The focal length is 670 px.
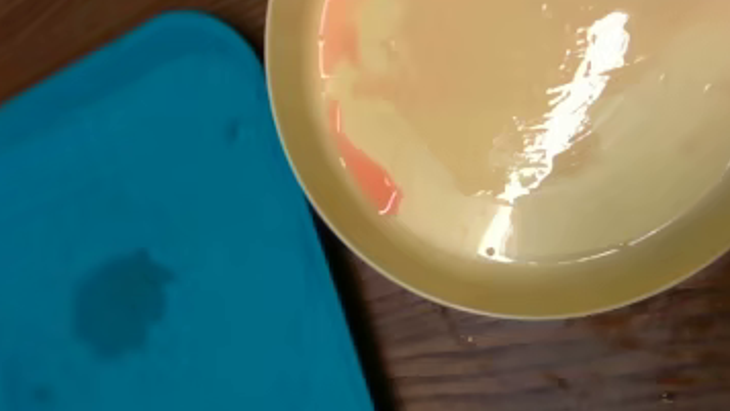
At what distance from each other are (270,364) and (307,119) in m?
0.119

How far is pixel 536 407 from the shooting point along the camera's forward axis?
10.00 inches

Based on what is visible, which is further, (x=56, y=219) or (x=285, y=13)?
(x=56, y=219)

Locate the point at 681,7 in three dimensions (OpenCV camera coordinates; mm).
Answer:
(102, -64, 210)

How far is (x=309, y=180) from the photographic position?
250 millimetres

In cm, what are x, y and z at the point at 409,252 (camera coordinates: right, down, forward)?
(1.7, 1.8, 24.6)

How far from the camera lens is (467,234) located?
245 mm

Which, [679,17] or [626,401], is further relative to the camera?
[626,401]

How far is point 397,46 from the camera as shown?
252mm

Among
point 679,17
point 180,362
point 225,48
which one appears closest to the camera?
point 679,17

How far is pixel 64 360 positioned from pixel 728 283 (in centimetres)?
32.7

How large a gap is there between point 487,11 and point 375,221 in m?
0.087

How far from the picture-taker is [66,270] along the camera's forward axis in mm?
356

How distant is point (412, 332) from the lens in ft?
0.900

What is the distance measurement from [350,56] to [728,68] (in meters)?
0.131

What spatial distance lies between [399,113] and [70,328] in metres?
0.225

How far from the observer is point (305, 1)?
25.1 centimetres

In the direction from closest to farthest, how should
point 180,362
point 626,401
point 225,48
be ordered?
1. point 626,401
2. point 225,48
3. point 180,362

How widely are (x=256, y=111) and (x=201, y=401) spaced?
5.70 inches

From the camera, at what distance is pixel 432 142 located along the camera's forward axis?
25.2 centimetres

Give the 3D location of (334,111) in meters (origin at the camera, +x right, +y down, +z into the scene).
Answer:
(-0.011, -0.036, 0.258)

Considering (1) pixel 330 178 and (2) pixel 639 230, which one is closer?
(2) pixel 639 230

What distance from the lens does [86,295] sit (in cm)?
35.1
